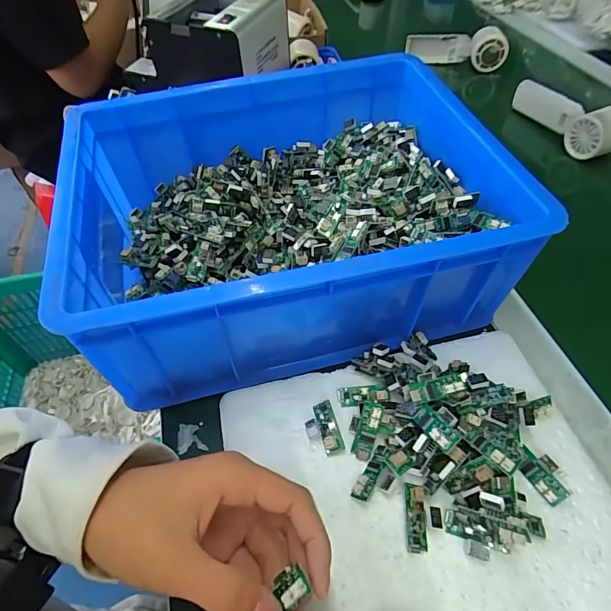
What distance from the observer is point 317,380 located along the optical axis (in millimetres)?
324

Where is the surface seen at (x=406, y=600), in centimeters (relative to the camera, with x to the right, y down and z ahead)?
(5.9, 17.3, 23.5)

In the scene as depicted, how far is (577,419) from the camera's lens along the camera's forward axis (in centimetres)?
30.6

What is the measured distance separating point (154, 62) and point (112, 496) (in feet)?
1.61

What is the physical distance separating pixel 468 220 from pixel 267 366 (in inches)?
7.69

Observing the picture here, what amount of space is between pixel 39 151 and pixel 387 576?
2.979 ft

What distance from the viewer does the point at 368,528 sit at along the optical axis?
0.26 metres

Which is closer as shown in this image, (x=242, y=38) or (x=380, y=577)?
(x=380, y=577)

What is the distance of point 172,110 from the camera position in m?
0.38

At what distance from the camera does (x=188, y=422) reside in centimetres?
31.7

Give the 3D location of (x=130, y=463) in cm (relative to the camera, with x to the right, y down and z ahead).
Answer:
(-10.0, 9.0, 23.0)

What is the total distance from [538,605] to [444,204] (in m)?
0.27

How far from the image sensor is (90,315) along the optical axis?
230 mm

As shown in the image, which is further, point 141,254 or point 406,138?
point 406,138

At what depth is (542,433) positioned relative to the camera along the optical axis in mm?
290

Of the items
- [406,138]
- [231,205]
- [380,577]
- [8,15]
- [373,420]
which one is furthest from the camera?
[8,15]

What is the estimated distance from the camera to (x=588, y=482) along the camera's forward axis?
27.1 centimetres

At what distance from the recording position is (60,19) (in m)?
0.64

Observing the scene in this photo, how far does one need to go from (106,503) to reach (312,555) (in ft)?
0.36

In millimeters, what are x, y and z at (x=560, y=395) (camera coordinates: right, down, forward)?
(200, 71, 316)

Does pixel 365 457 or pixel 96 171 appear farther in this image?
pixel 96 171

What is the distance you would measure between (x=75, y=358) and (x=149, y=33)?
0.86 metres

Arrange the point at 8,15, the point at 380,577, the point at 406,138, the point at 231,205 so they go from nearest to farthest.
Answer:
the point at 380,577 < the point at 231,205 < the point at 406,138 < the point at 8,15
